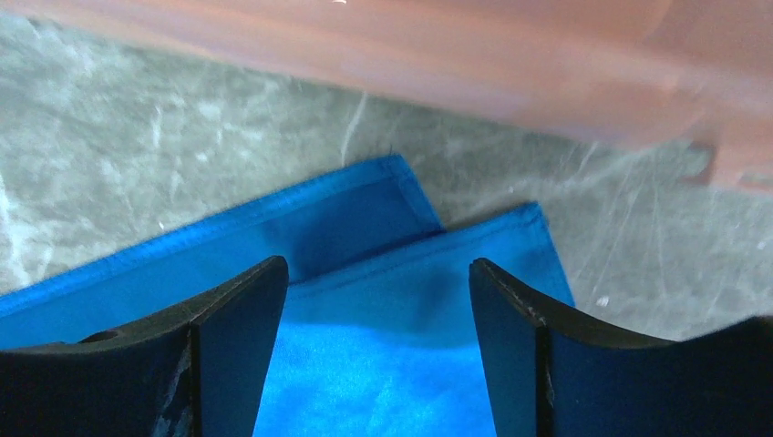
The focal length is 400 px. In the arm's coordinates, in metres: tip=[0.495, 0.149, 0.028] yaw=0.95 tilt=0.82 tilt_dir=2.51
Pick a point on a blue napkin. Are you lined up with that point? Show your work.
Blue napkin: pixel (355, 213)
Spot straight below the gripper: (379, 258)
Offset right in the image ≈ -0.010 m
Offset up in the image ≈ 0.019 m
Image right, in the arm's axes = (cos(yaw), sin(yaw)) = (cos(0.95), sin(0.95)) = (0.582, 0.813)
Image up, in the arm's axes = (-sin(yaw), cos(yaw)) = (-0.813, 0.582)
Move = offset right * image right + offset up * image up = -0.010 * (0.582, 0.813) + 0.019 * (-0.813, 0.582) = (-0.021, 0.003) m
Target = tip + move = (0.495, 0.149) + (-0.021, 0.003) = (0.474, 0.152) m
Length of the move = sqrt((-0.021)^2 + 0.003^2) = 0.021 m
Lined up (within 0.02 m)? 0.021 >= 0.02, so no
